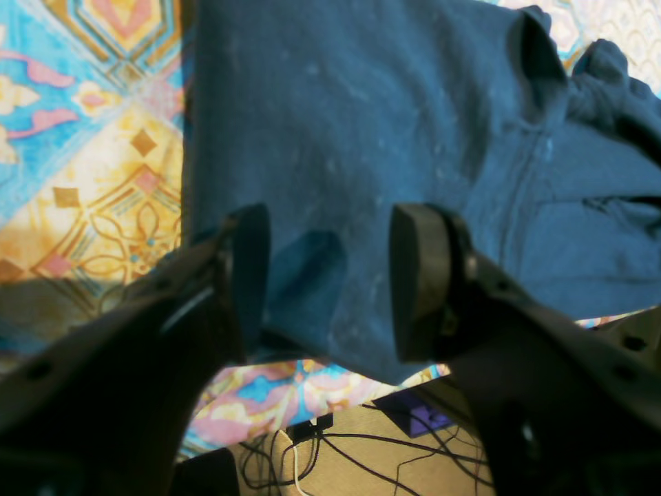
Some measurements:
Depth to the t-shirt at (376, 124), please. 17 cm
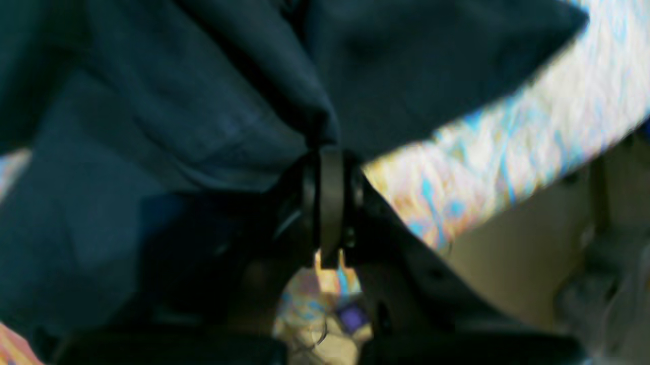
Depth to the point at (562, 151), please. 26 cm
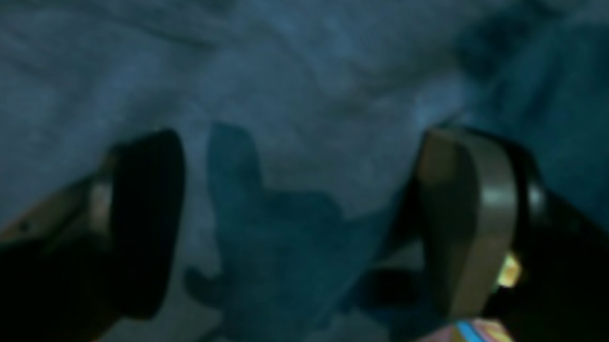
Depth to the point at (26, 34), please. 16 cm
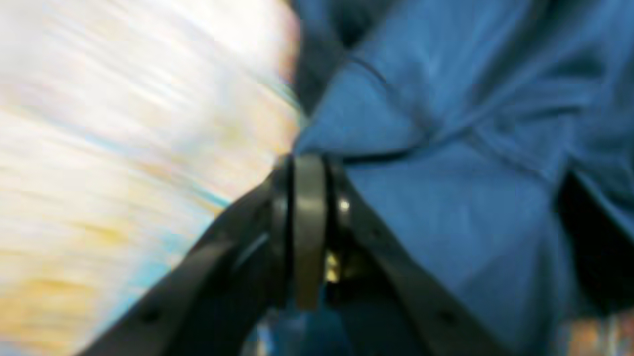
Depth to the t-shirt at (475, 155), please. 21 cm
